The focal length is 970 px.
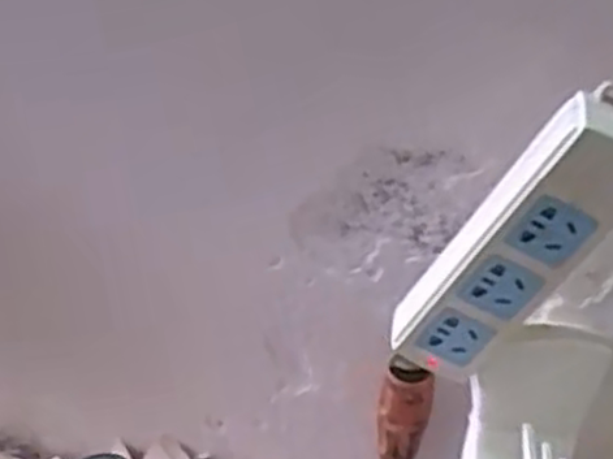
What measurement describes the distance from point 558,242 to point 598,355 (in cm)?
8.6

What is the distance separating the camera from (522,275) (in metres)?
0.506

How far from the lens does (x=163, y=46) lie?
50.7 cm

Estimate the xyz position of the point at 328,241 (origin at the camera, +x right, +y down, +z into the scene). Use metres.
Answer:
(0.013, 0.008, 0.603)

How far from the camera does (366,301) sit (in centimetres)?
61.9

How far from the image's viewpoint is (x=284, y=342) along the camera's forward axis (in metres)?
0.654

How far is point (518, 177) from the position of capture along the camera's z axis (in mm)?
493

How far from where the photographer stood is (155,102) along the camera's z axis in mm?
561

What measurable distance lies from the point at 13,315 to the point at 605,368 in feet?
1.446

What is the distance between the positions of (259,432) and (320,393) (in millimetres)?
68

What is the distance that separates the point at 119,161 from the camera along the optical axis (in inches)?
23.95

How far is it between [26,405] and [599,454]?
47.4cm

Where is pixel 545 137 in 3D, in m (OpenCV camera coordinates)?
(0.113, -0.043, 0.481)

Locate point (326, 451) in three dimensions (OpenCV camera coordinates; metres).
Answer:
(0.015, 0.166, 0.713)

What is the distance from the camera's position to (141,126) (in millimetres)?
582

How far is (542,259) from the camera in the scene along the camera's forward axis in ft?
1.638

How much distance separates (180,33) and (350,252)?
6.94 inches

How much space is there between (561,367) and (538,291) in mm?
61
